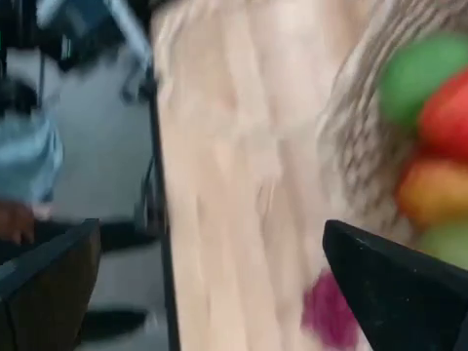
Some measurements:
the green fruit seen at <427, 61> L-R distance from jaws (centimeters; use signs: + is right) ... +19.6
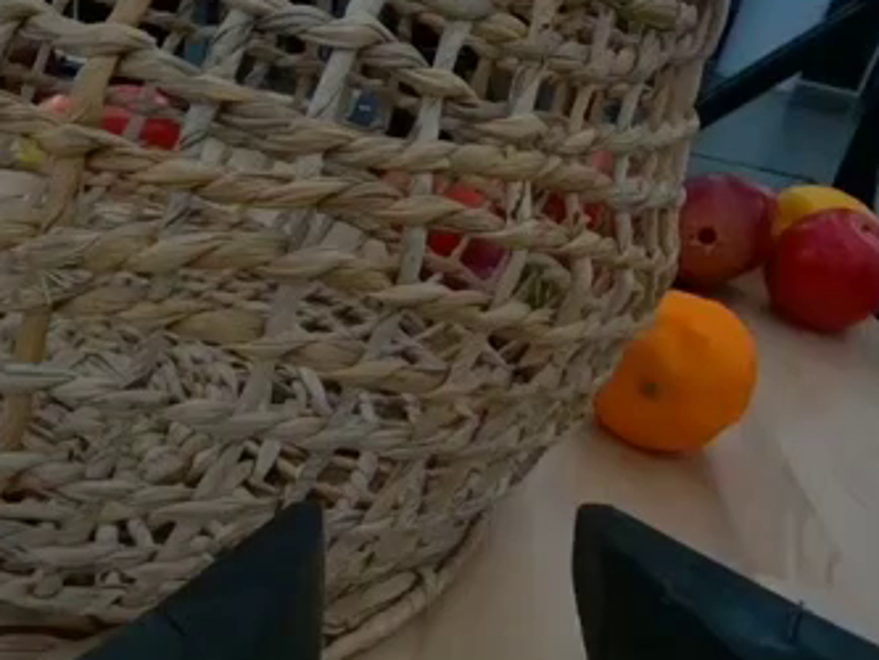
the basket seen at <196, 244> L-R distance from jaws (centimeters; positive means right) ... -4.9
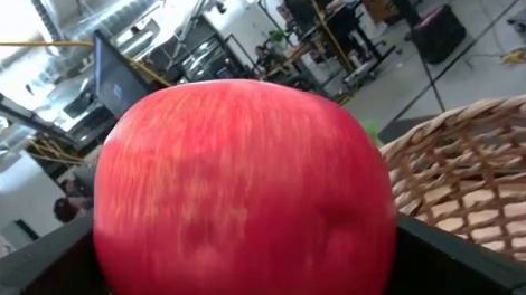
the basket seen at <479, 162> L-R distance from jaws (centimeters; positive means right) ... +18.8
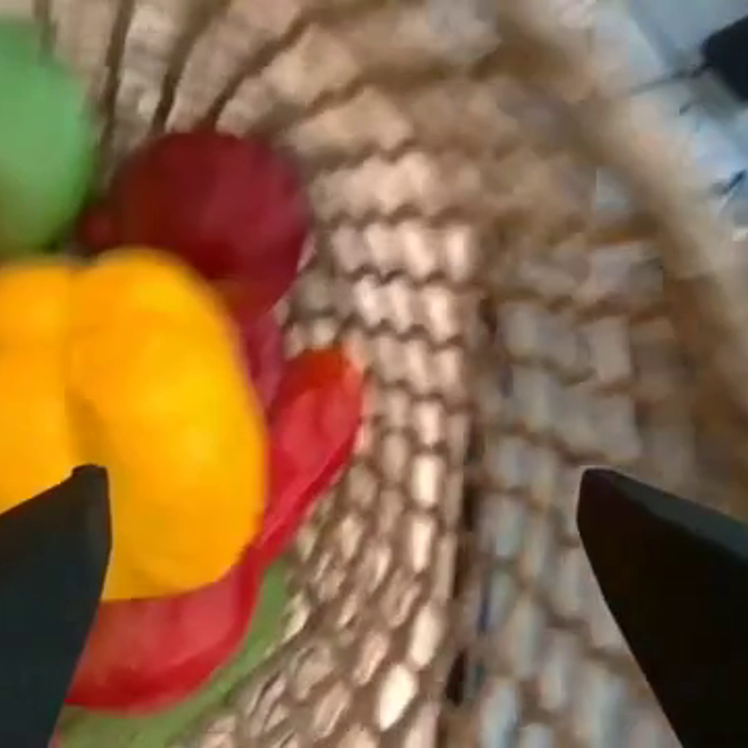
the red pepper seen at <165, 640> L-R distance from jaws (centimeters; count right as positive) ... -4.4
